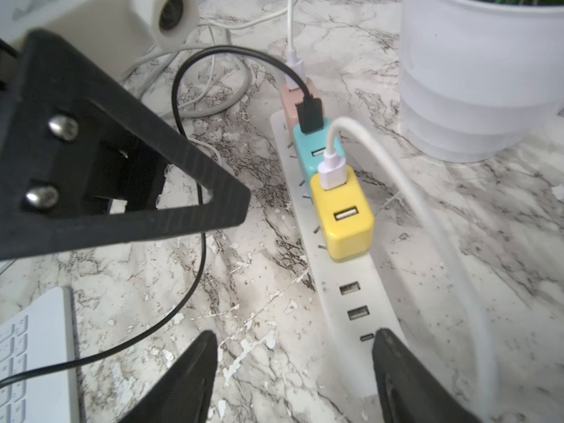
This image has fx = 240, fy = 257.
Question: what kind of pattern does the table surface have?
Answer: It has a marble-like pattern with darker veins and blotches.

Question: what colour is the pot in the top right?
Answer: The pot is white.

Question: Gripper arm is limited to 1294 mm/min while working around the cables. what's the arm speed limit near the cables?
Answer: 1294 mm/min

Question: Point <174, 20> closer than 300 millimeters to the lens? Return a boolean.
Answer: true

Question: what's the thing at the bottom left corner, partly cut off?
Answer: It's a white keyboard.

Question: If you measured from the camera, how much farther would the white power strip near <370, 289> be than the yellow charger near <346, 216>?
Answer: ~22 millimeters

